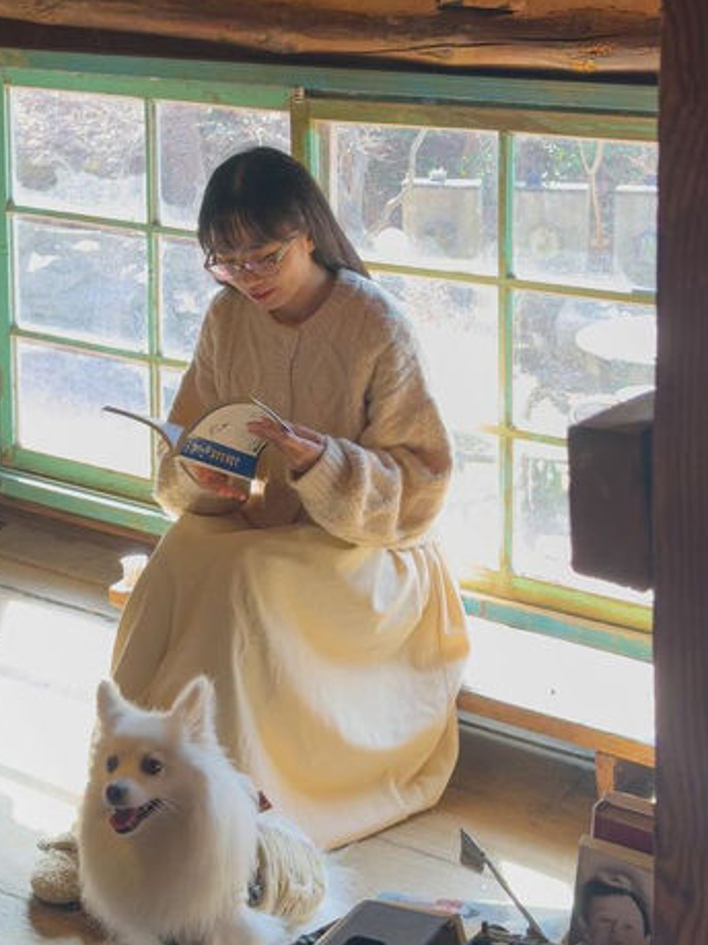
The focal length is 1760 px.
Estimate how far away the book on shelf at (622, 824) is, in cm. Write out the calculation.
Edges: (590, 823), (655, 823)
True size ≈ 6.2 cm
Size in the image = 655 - 590 = 65 px
Depth = focal length · true size / size in the image = 1760 · 6.2 / 65 = 167.9 cm
